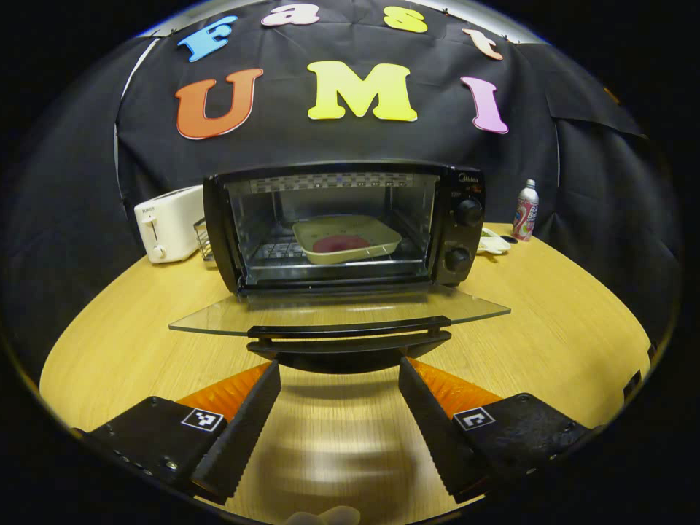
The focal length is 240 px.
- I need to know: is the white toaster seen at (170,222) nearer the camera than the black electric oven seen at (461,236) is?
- no
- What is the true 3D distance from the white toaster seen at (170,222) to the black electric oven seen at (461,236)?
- 52.2 centimeters
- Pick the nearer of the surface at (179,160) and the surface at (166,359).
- the surface at (166,359)
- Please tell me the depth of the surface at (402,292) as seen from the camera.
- 32.6 centimeters
